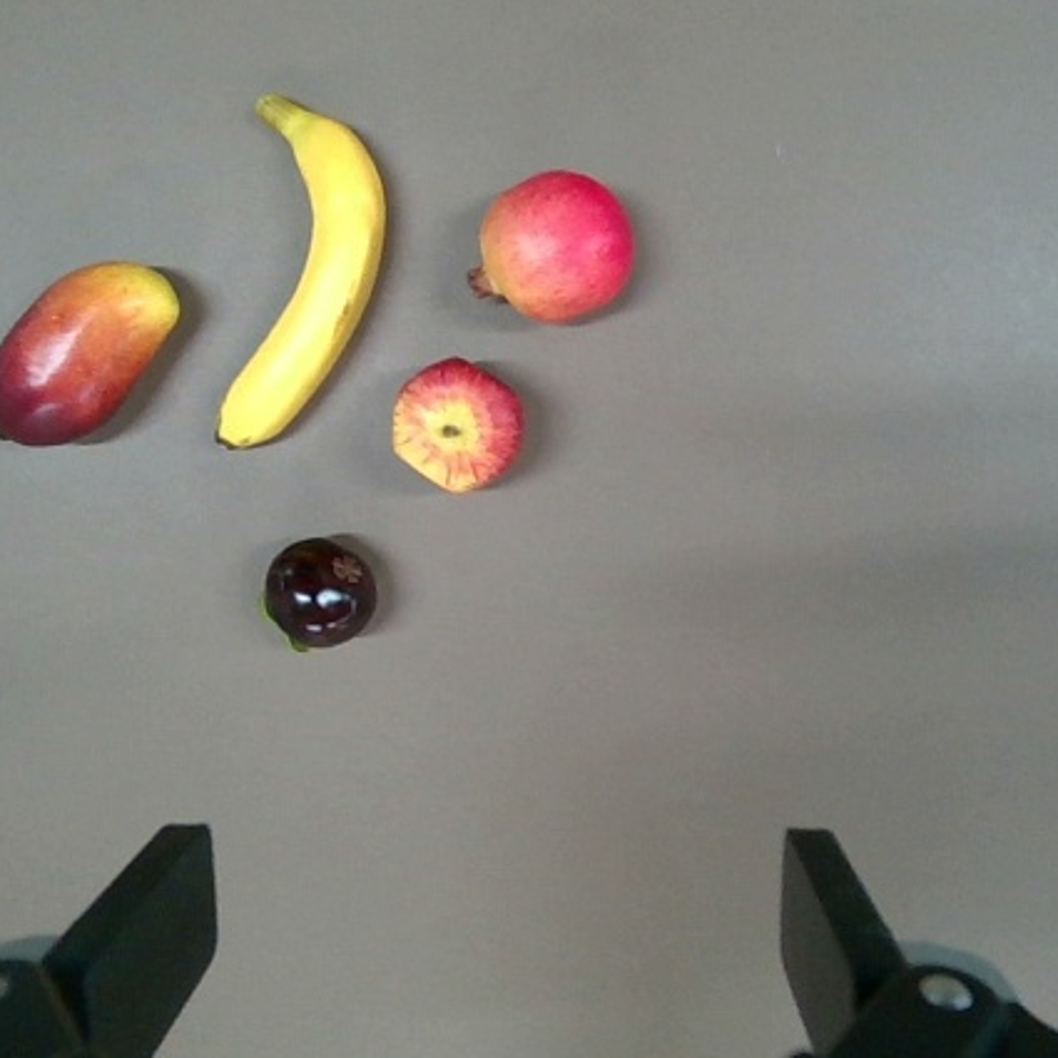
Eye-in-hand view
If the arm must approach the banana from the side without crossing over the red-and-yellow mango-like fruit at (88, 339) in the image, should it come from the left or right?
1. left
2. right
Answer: 2
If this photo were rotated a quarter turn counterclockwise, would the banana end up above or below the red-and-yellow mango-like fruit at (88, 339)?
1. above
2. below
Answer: 1
